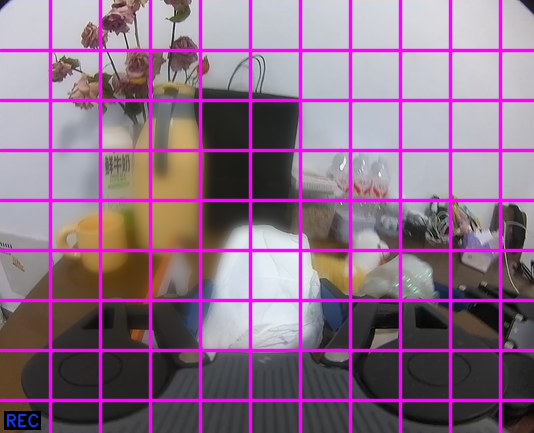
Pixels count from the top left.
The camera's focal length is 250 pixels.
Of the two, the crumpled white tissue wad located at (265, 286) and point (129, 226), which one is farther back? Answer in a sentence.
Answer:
That would be point (129, 226).
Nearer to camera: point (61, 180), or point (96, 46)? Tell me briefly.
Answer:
Point (96, 46), by the look of it.
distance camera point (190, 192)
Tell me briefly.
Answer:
Approximately 42.9 centimeters.
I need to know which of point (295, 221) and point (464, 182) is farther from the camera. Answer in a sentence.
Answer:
Point (464, 182) is deeper.
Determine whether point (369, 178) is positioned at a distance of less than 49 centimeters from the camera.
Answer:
no
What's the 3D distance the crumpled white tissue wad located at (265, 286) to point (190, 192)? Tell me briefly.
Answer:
About 33.5 centimeters.
